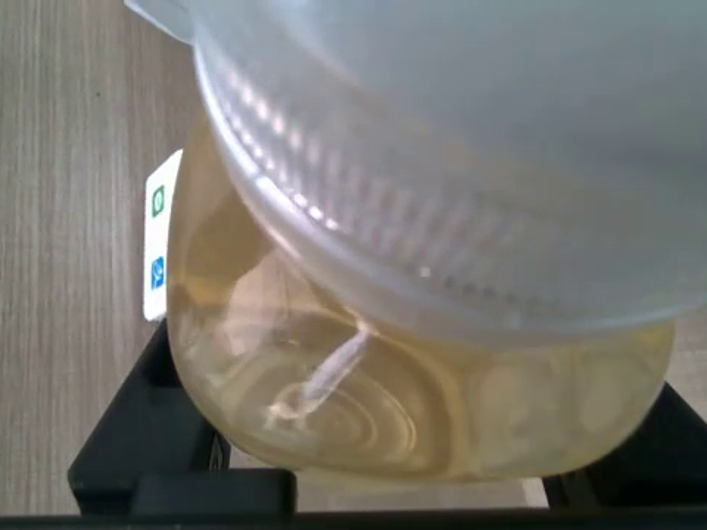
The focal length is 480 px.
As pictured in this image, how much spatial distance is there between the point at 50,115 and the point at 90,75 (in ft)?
0.139

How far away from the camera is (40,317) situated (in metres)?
0.245

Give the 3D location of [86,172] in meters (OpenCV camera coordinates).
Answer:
(-0.164, -0.056, 0.282)

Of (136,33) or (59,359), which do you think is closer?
(59,359)

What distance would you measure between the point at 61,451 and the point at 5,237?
4.60 inches

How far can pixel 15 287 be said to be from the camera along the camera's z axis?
0.792 ft

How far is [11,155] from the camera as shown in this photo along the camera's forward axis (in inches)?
10.10

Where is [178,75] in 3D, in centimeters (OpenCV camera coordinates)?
(-13.0, -14.1, 34.7)

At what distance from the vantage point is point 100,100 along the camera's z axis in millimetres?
301

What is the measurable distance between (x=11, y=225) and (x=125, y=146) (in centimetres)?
8.8

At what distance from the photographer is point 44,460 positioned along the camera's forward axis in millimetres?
230

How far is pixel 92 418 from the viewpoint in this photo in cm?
24.9

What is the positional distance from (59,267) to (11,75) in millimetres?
120

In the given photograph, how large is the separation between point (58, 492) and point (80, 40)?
0.901 ft

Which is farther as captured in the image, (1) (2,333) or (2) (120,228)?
(2) (120,228)

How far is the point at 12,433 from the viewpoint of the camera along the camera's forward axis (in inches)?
8.83

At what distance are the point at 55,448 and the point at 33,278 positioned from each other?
0.295 feet

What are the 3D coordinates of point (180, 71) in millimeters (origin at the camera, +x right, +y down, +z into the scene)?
(-130, -145, 349)

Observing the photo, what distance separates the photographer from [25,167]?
26.0 centimetres

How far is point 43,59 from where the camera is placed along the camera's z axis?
0.929ft
